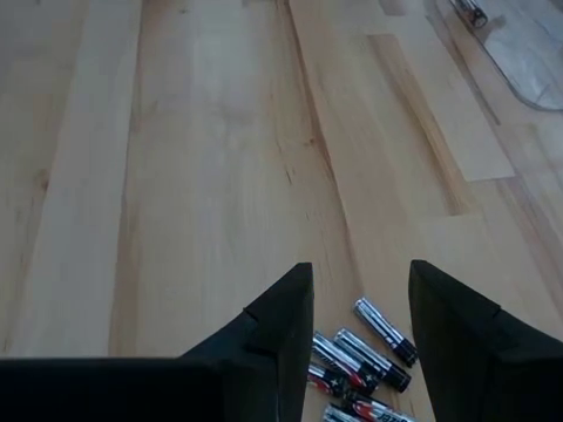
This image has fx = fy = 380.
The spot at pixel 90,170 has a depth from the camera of 26 cm.
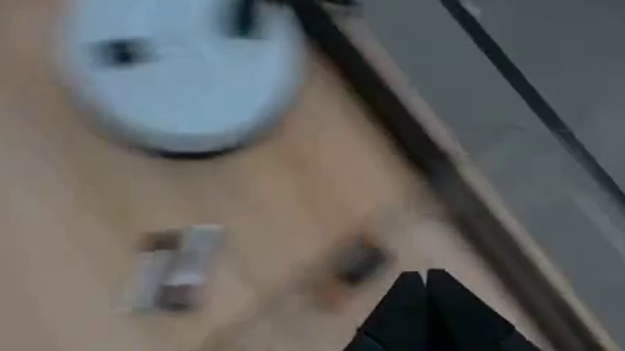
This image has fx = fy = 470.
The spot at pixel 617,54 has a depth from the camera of 163 cm.
